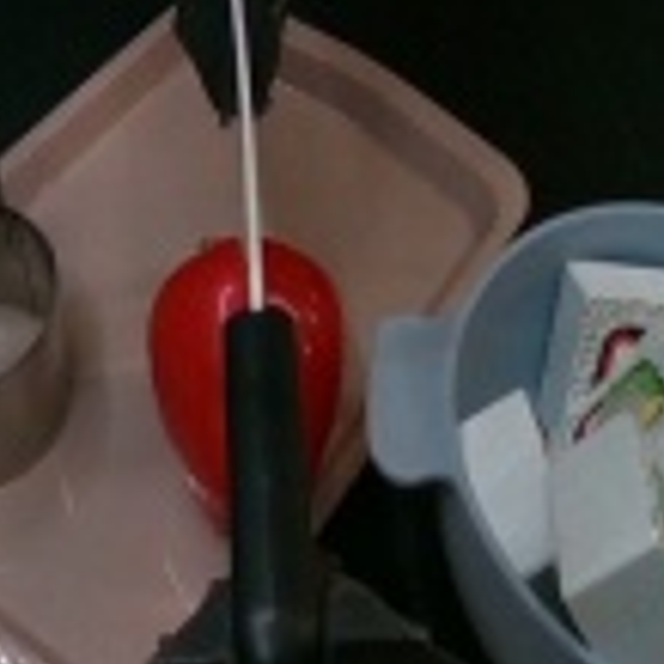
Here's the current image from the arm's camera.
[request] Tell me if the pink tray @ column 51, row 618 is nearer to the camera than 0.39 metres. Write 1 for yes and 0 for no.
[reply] 1
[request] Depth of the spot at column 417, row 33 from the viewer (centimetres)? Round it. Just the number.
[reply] 41
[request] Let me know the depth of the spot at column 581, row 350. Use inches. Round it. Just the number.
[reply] 10
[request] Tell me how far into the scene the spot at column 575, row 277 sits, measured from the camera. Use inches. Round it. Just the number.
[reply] 10
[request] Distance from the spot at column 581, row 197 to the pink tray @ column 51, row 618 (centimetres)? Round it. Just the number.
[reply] 23
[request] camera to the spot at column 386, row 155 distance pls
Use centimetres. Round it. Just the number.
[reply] 36
